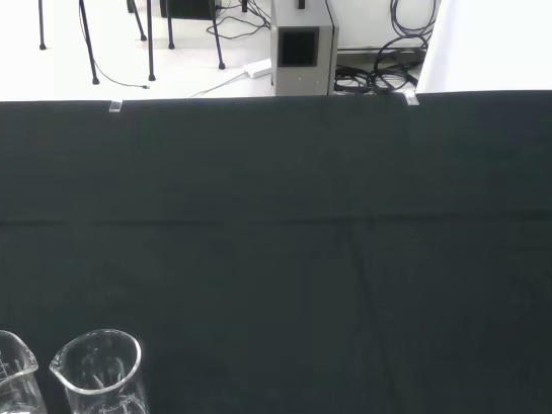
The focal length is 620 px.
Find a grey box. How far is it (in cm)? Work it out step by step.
Pixel: (301, 46)
Edges: (271, 48), (336, 48)
Size in pixels = 336 - 271 = 65 px
Physical size ≈ 23.9 cm
Distance = focal length * physical size / size in pixels = 620 * 23.9 / 65 = 228.0 cm
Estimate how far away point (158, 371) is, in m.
0.615
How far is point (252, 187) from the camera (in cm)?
85.6
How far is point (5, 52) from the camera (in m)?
2.839
